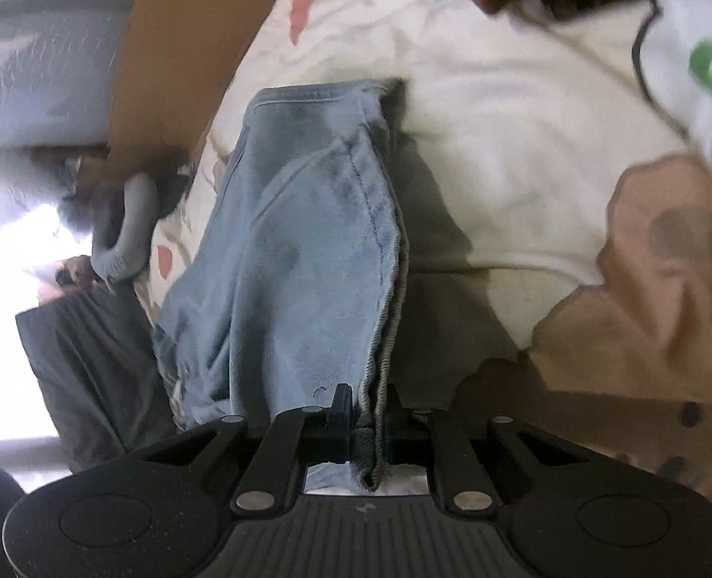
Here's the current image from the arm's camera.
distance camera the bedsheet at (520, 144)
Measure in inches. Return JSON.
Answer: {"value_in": 6}
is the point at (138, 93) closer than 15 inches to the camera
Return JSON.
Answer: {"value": false}
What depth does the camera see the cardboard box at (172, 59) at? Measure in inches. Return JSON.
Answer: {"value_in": 18}
